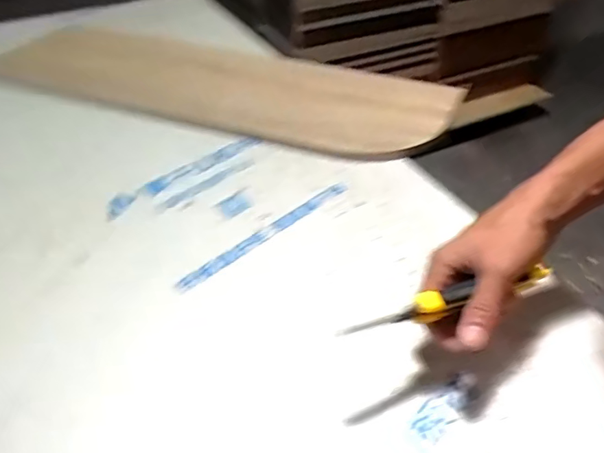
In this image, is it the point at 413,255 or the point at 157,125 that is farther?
the point at 157,125

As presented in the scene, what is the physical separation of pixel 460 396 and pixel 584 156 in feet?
0.694

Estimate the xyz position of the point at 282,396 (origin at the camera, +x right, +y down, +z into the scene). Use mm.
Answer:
(-16, 141, 418)

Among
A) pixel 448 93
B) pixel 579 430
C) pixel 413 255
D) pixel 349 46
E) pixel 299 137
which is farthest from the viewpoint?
pixel 349 46

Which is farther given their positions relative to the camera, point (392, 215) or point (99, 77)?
point (99, 77)

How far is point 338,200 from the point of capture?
59.0 cm

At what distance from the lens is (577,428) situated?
1.194 ft

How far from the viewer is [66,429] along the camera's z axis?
39.1 centimetres

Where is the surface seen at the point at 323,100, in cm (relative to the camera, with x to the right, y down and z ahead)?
(3.2, -18.6, 74.0)

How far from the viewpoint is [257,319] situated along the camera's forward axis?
0.485 m

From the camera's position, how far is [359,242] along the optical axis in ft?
1.751

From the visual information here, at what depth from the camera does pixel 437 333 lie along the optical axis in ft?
1.239

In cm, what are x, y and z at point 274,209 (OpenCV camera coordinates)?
(-3.2, -1.9, 58.4)

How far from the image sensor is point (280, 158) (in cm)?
65.6

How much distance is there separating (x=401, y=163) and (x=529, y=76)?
2.173 m

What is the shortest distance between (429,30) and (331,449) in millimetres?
1893

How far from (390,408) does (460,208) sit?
0.258 meters

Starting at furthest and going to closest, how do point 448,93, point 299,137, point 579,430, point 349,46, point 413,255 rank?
point 349,46 > point 448,93 > point 299,137 > point 413,255 > point 579,430

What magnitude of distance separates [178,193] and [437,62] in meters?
1.728

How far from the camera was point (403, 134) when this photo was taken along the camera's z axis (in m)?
0.662

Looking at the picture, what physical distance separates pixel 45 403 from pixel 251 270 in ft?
0.683

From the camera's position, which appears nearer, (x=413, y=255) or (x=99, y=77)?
(x=413, y=255)

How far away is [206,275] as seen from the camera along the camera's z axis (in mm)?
509
